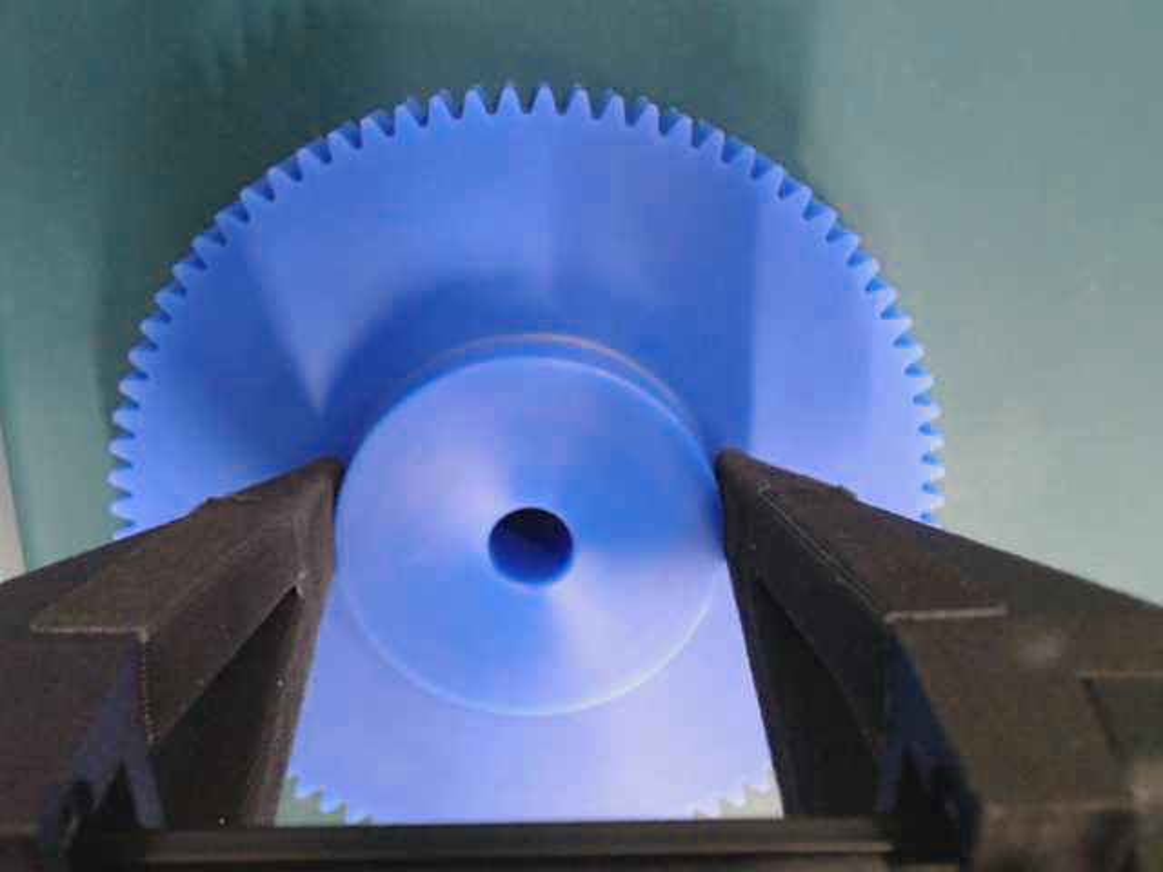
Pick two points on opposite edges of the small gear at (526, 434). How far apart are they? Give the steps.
Actual size ≈ 11.7 cm
Opposite edges: (303, 789), (717, 131)
Apparent size = √((717 - 303)² + (789 - 131)²) = 777 px
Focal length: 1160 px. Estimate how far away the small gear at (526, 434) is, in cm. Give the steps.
Distance from the camera = focal length · actual size / apparent size = 1160 · 11.7 / 777 = 17.5 cm
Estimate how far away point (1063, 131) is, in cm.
17.3
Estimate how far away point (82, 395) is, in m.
0.18
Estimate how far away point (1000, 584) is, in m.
0.10
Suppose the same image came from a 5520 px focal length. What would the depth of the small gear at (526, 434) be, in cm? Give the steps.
Distance from the camera = focal length · actual size / apparent size = 5520 · 11.7 / 777 = 83.1 cm
